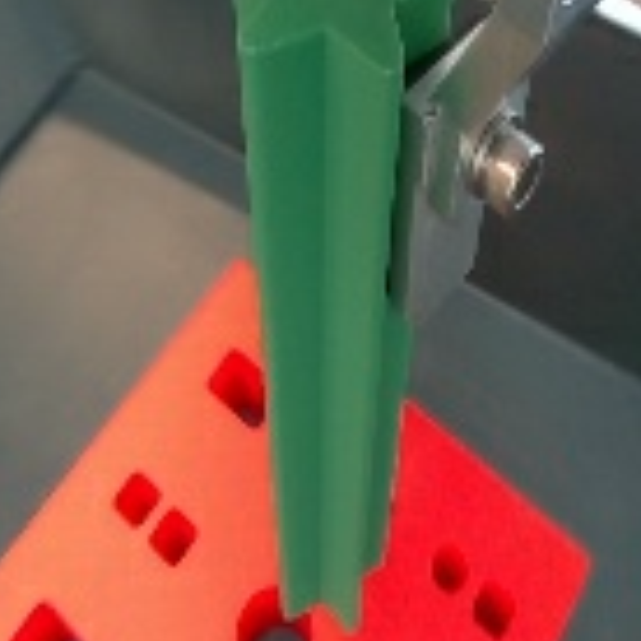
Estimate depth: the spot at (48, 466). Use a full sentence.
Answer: The distance between the lens and the spot at (48, 466) is 42.1 cm.
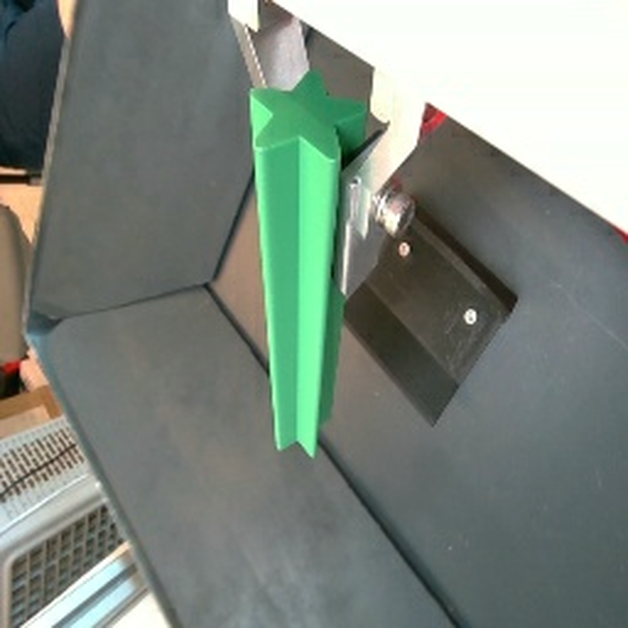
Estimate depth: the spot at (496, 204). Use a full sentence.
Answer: The distance between the lens and the spot at (496, 204) is 32.6 cm.
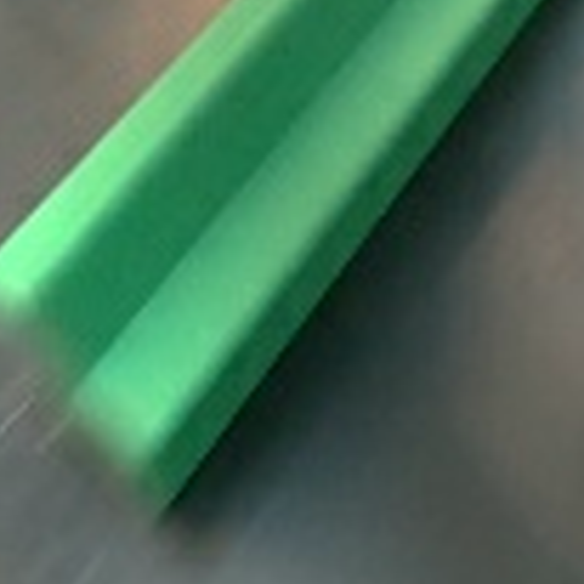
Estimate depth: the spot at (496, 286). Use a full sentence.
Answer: The distance between the lens and the spot at (496, 286) is 13.6 cm.
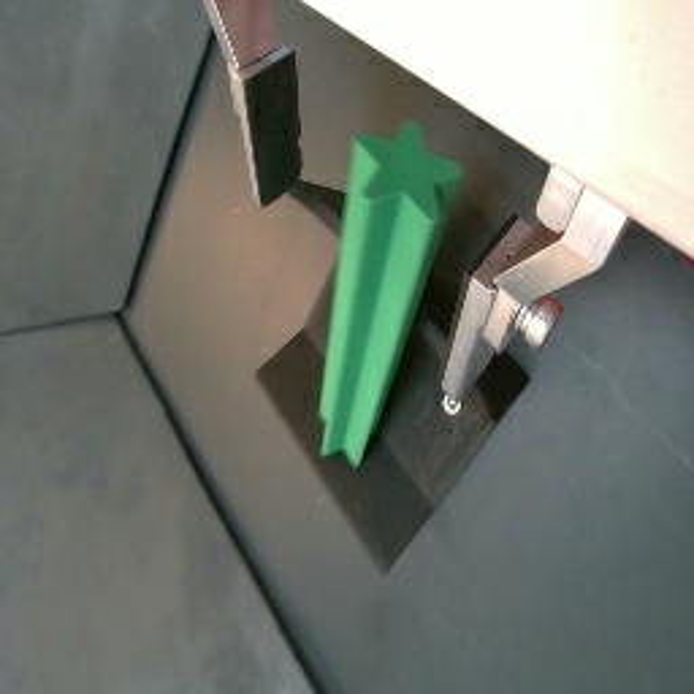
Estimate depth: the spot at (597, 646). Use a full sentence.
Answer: The distance between the lens and the spot at (597, 646) is 20.8 cm.
